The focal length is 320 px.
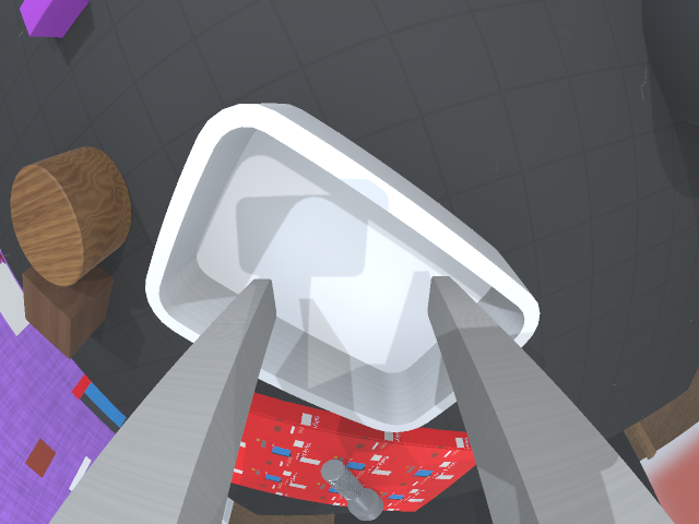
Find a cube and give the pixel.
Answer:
[67,307]

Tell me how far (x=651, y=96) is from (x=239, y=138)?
17.6 centimetres

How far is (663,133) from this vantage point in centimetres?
9.3

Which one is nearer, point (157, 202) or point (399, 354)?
point (157, 202)

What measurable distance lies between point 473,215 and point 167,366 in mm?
188

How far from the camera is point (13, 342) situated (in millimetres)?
273

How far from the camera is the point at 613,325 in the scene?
14.5 cm

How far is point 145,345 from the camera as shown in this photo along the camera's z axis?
0.537 feet

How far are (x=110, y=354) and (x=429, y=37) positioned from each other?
249mm

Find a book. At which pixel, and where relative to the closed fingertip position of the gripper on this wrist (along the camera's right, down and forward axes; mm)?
[374,456], offset (14, 112, 69)

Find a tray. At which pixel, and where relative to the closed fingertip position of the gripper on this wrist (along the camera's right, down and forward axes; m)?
[324,263], offset (-0.011, -0.011, 0.019)

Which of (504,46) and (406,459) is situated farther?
(406,459)

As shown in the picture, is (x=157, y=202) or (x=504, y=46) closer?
(x=504, y=46)

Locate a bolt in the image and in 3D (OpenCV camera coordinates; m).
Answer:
(352, 490), at (0.001, 0.146, 0.171)

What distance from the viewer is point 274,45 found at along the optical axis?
0.307ft

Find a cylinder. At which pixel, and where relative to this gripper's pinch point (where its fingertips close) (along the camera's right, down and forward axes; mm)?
[70,213], offset (-104, -29, -23)

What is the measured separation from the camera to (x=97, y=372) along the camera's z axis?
0.185m

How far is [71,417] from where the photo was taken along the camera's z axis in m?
0.325

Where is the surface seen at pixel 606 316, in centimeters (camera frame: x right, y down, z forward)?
(14.6, 3.1, 14.1)

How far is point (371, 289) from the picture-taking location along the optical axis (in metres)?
0.134

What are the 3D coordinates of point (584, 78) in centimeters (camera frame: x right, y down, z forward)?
(9.3, -7.4, 8.9)

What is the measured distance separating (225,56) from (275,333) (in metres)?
0.113
